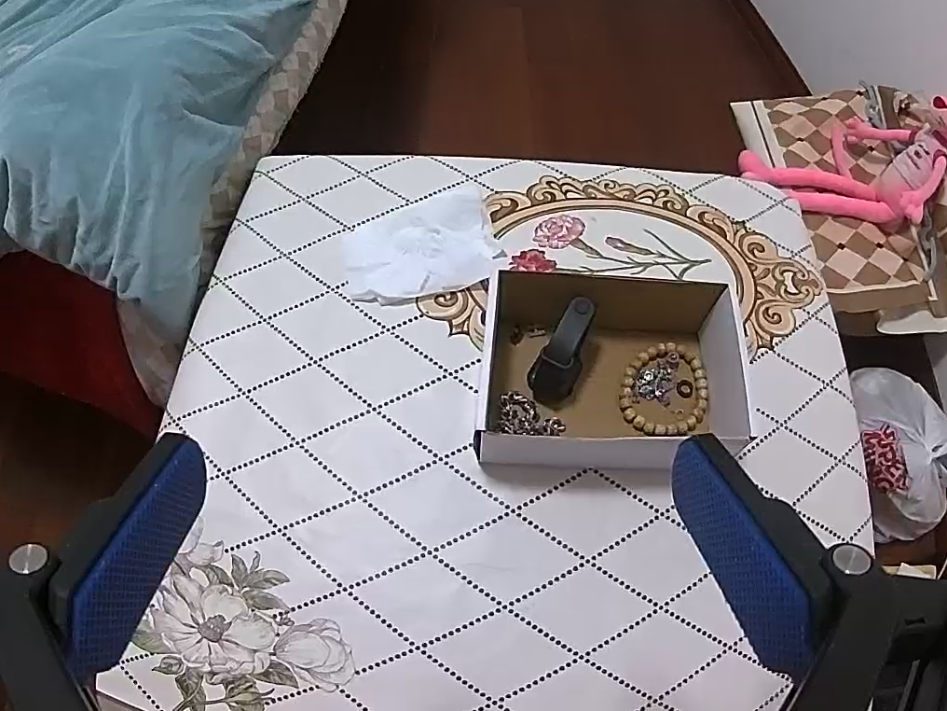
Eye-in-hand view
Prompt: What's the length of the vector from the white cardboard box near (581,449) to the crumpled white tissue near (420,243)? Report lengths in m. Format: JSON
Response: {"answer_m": 0.228}

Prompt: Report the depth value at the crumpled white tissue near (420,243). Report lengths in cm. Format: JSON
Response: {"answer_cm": 48.9}

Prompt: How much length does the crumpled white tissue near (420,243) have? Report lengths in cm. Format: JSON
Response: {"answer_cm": 13.2}

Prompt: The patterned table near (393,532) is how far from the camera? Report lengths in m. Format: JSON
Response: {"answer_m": 0.358}

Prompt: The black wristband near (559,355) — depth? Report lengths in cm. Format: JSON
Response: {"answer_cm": 37.8}

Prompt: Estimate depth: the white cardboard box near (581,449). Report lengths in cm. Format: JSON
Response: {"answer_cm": 33.6}

